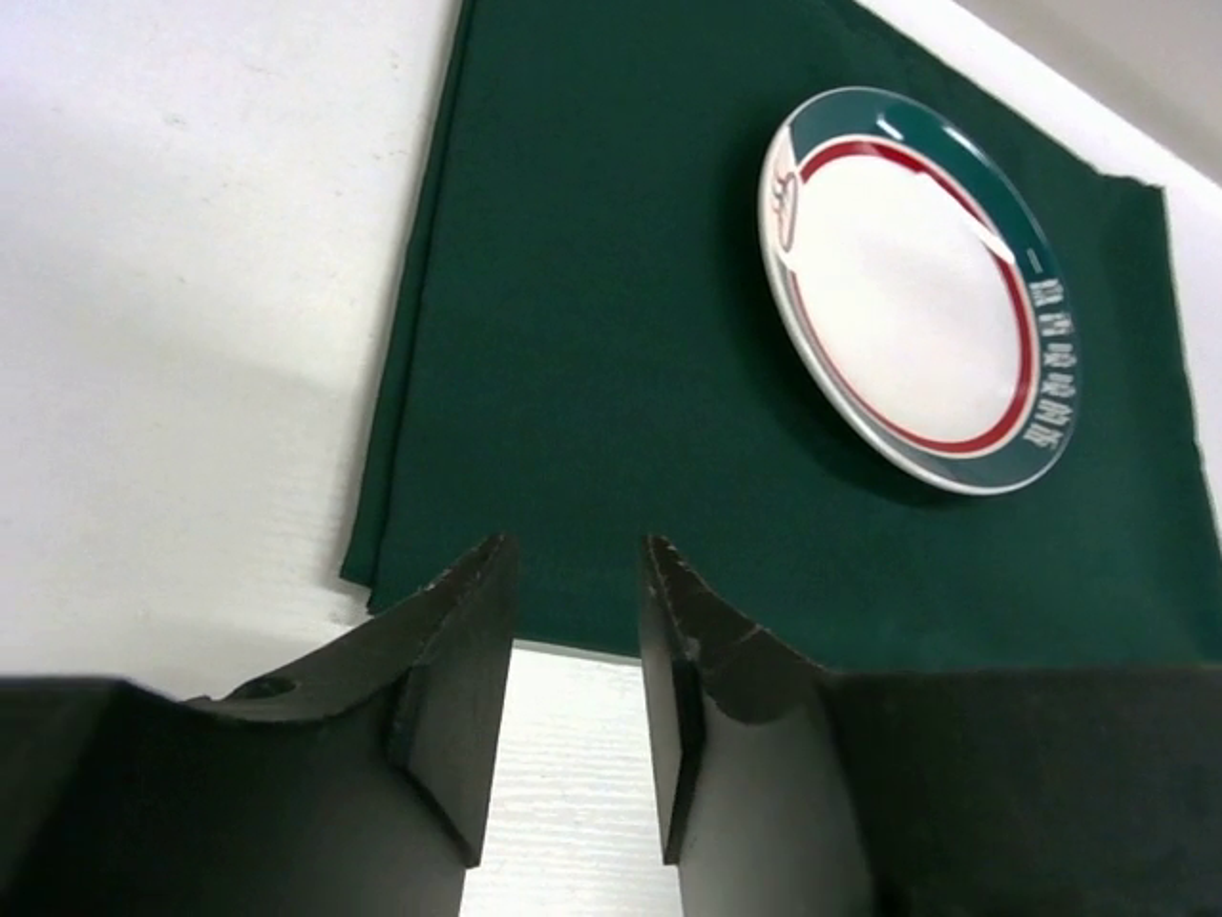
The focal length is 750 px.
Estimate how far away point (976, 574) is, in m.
0.332
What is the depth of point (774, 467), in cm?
29.6
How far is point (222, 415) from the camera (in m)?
0.217
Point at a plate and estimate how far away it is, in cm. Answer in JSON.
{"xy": [913, 276], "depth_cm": 35.7}
